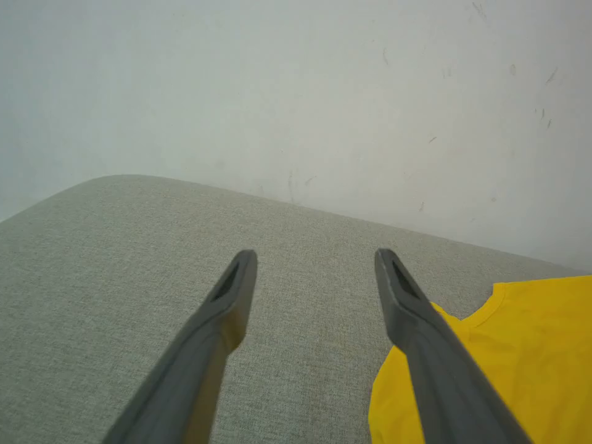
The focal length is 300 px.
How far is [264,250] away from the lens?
0.334 metres

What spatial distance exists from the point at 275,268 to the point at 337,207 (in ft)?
1.104

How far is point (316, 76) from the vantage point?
506 mm

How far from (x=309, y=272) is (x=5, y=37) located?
724mm

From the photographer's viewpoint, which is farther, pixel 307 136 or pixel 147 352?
pixel 307 136

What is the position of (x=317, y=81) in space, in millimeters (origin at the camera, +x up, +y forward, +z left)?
(239, 509, -37)

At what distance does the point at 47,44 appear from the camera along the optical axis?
0.563m

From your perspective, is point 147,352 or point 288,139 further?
point 288,139

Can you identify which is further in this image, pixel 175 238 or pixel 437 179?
pixel 437 179

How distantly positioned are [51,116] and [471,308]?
0.805 meters

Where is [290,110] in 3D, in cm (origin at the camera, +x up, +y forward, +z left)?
(19.9, 54.2, 1.1)

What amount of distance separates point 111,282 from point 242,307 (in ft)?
0.779

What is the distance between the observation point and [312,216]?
0.432m

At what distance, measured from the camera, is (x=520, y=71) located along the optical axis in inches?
17.31

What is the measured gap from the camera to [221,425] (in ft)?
0.616

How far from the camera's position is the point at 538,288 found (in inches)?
12.17

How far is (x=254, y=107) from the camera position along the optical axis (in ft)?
1.809

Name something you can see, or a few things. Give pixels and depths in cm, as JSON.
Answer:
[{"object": "plain white wall", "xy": [316, 93], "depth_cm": 51.9}]
